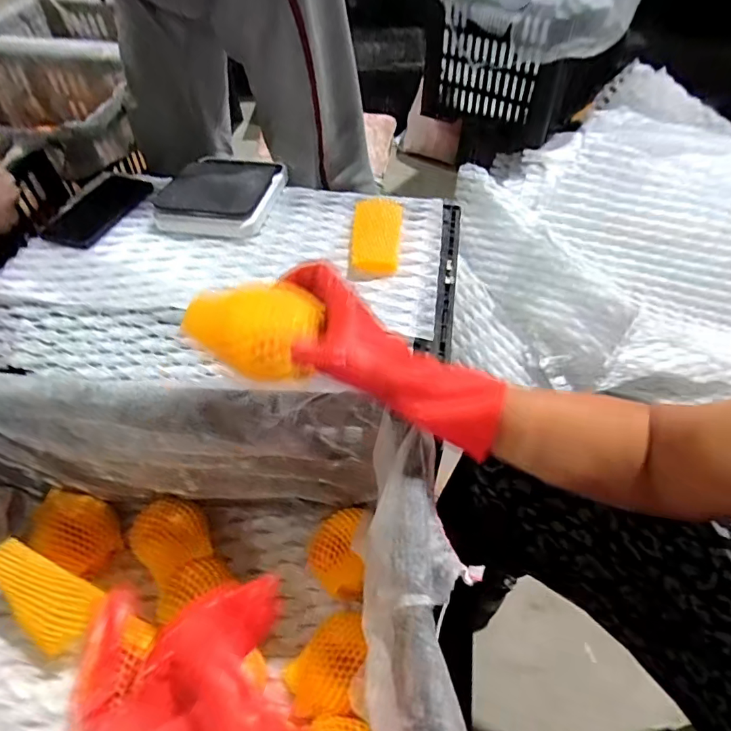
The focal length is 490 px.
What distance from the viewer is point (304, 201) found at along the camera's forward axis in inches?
28.84

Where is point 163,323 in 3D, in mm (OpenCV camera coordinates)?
(-240, -50, 579)

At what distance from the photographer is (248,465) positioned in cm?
49.3

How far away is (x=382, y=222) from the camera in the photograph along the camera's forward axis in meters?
0.661

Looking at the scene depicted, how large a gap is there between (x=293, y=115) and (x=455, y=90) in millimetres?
676

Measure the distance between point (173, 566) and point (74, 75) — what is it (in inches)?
41.62

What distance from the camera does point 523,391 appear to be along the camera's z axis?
377 mm

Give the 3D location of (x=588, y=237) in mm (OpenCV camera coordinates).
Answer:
(472, -272, 1030)

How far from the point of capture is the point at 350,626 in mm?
507

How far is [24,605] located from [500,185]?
1099 millimetres

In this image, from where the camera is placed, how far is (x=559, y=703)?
71.5 cm

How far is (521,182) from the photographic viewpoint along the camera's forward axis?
3.717 ft

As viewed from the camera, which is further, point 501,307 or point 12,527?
point 501,307

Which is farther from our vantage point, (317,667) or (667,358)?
(667,358)

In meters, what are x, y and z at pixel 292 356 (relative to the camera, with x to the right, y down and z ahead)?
(-0.049, -0.006, 0.328)

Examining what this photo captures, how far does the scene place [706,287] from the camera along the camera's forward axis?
1.014 metres

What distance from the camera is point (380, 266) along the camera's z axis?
609mm

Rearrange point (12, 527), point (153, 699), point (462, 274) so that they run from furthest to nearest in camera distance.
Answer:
1. point (462, 274)
2. point (12, 527)
3. point (153, 699)

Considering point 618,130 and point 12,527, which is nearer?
point 12,527

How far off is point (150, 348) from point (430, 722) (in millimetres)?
453

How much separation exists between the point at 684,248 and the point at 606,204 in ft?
0.590

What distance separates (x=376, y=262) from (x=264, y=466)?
0.282 meters

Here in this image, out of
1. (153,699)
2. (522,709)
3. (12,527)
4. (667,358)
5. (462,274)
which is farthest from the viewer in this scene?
(462,274)
